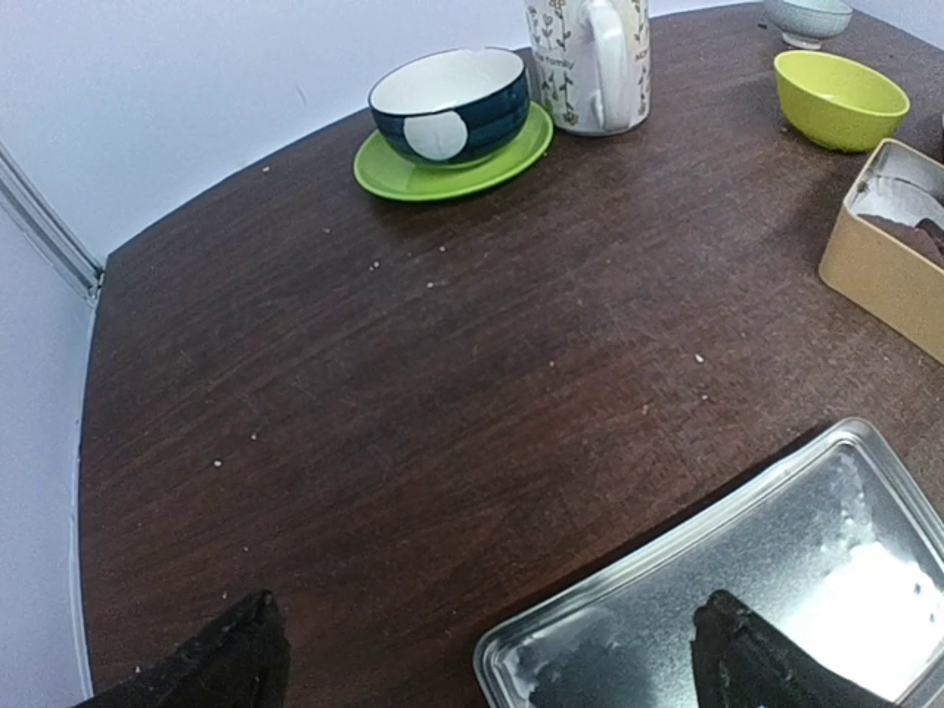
If the robot grabbed at the view's centre and missed the metal tray at (828, 542), on which side of the metal tray at (828, 542) did that attempt land, right or left? left
Swinging the camera to the right, is the tan box at (866, 264) lost from view later or earlier than the middle of the current shot? later
If I push the green bowl at (814, 99) from its left side, will it move away from the centre or toward the centre of the photo? away from the centre
For someone being photographed and looking back at this camera, is the metal tray at (828, 542) on their right or left? left
